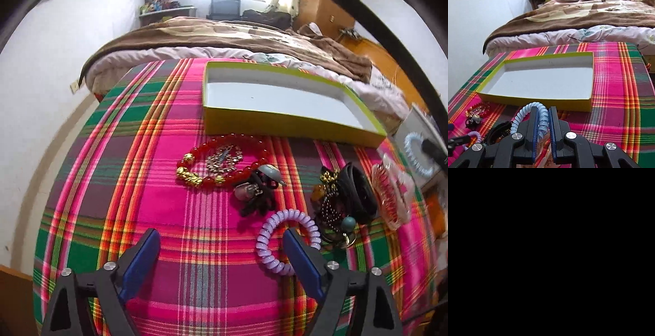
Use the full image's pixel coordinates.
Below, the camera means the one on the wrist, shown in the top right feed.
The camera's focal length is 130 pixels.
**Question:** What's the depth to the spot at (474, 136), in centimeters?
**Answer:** 22.9cm

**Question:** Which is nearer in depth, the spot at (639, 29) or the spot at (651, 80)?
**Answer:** the spot at (651, 80)

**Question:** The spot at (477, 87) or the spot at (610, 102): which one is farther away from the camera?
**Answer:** the spot at (477, 87)

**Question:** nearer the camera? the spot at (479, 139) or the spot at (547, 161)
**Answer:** the spot at (547, 161)

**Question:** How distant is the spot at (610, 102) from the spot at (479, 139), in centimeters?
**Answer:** 25.9cm

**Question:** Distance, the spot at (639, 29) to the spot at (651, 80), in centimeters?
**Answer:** 47.3cm

